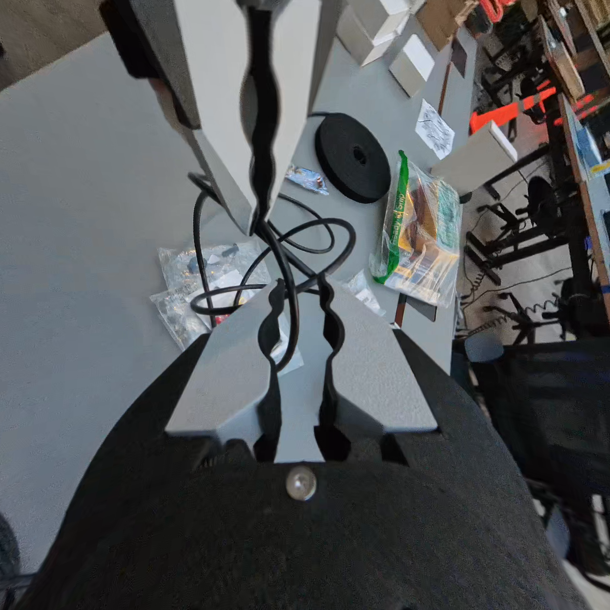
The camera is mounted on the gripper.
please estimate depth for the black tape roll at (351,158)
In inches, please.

19.8

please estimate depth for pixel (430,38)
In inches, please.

38.9

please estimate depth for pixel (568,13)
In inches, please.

189.6

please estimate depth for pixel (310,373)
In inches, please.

14.4

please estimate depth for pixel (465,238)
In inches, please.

93.7

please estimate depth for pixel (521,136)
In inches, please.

171.2

